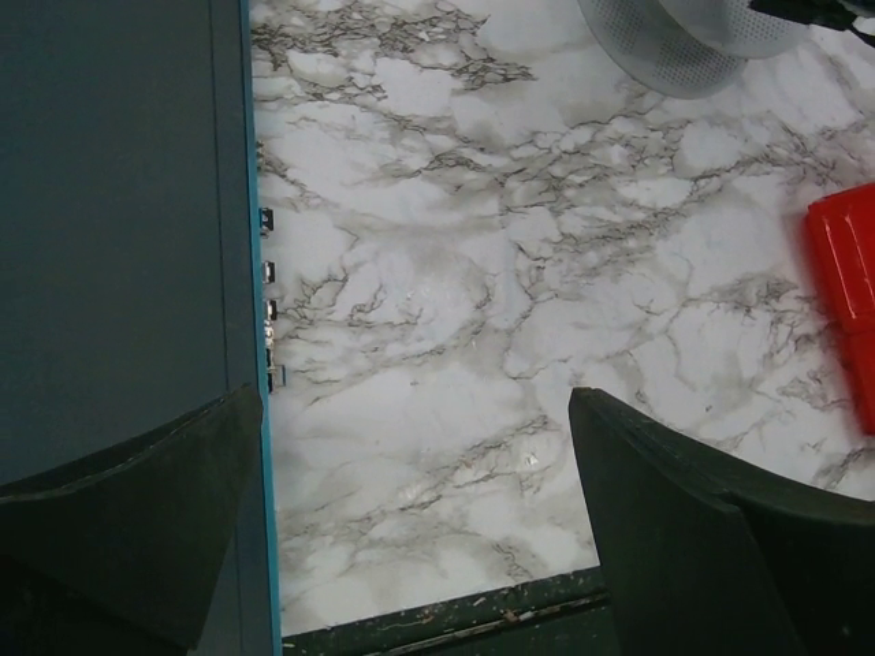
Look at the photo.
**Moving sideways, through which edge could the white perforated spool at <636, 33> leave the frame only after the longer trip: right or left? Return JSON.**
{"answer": "left"}

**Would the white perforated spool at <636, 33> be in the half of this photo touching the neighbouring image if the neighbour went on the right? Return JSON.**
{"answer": "yes"}

